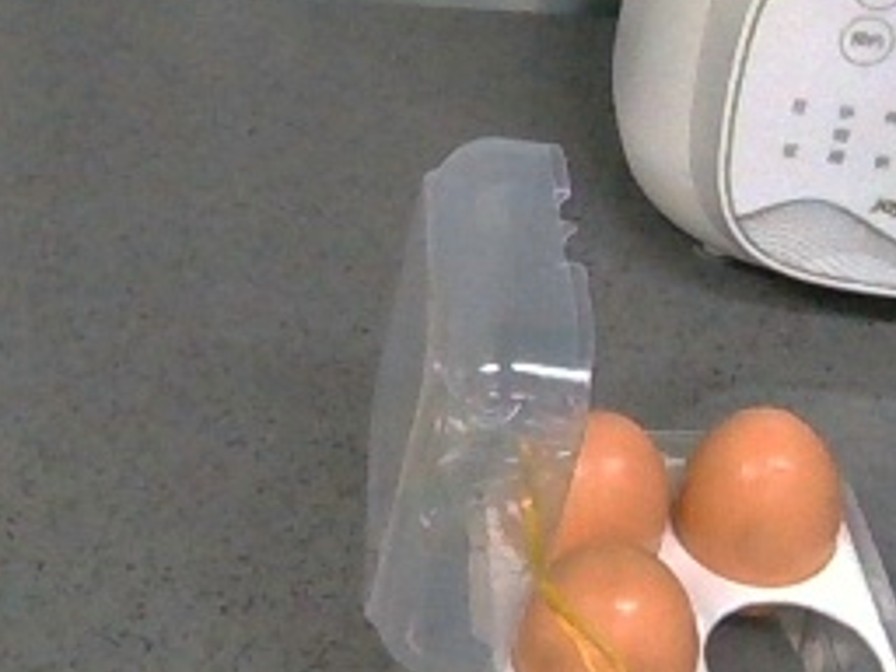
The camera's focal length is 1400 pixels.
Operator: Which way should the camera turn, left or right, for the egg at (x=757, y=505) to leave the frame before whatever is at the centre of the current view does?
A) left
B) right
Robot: A
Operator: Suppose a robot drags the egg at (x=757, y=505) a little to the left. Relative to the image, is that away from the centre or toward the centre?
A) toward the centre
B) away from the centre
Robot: A
